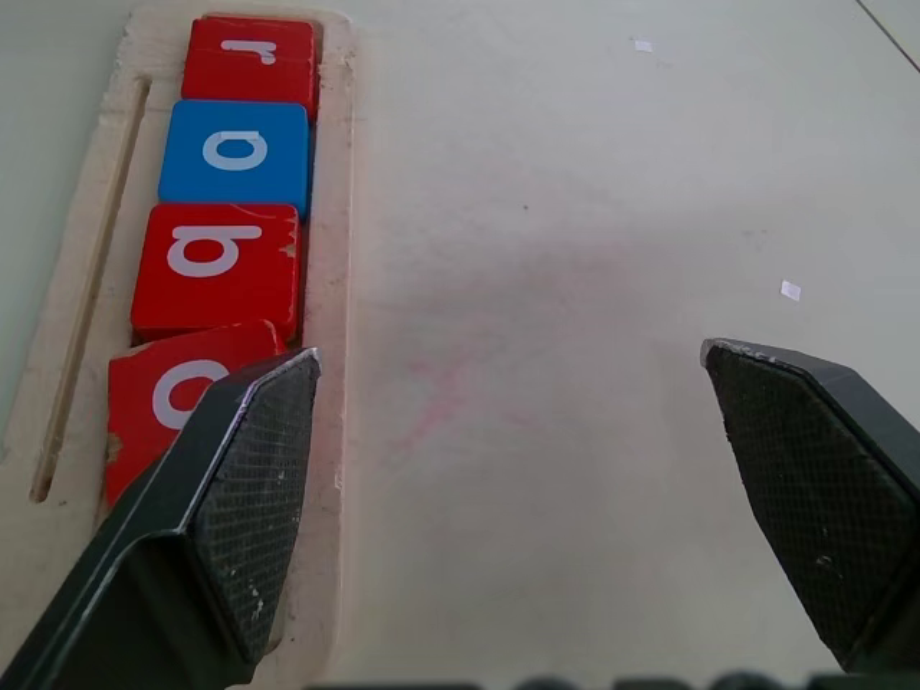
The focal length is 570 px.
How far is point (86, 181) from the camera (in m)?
0.127
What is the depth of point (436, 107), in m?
0.157
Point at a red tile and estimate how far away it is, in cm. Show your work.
Pixel: (219, 262)
Endpoints: (140, 272), (299, 272)
Size in the image = 299 - 140 = 159 px
Physical size ≈ 3.1 cm
Depth = focal length * physical size / size in the image = 570 * 3.1 / 159 = 11.1 cm
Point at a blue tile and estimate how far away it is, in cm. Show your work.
Pixel: (235, 151)
Endpoints: (167, 146), (307, 161)
Size in the image = sqrt((307 - 167)^2 + (161 - 146)^2) = 141 px
Physical size ≈ 3.2 cm
Depth = focal length * physical size / size in the image = 570 * 3.2 / 141 = 12.9 cm
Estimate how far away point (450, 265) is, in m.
0.134
